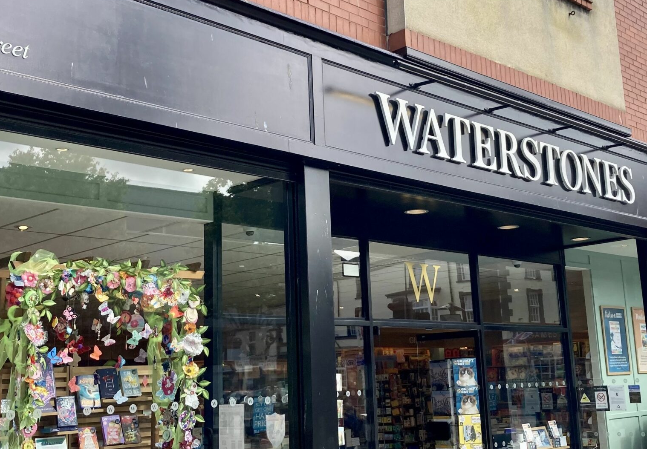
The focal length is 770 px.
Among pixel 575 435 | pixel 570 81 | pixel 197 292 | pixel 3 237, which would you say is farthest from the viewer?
pixel 575 435

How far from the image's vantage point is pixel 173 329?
16.3ft

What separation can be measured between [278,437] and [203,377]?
0.64 meters

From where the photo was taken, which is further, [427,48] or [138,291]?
[427,48]

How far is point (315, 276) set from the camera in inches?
198

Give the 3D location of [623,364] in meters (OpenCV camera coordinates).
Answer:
(3.78, 1.76, 9.46)

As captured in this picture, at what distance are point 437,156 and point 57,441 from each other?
3394mm

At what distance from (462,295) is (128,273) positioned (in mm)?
4603

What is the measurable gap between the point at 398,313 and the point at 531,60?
9.19ft

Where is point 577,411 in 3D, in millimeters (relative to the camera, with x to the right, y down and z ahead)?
(3088, 2274, 9163)

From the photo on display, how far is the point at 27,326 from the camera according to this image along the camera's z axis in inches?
170

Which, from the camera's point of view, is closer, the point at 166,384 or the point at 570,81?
the point at 166,384

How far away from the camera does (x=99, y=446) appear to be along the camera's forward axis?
4604 millimetres

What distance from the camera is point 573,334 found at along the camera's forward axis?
9.36 metres

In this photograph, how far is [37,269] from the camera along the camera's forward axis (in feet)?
14.3

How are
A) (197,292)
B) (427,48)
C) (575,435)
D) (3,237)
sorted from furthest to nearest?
(575,435) > (427,48) > (197,292) > (3,237)

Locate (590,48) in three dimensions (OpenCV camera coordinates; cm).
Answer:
(285, -188, 804)

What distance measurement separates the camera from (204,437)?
5.00 meters

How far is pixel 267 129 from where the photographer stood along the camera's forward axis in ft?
16.0

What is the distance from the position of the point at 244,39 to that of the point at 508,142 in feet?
9.56

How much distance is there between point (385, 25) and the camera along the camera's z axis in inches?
237

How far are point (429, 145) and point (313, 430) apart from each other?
7.90 feet

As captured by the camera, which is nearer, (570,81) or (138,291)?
(138,291)
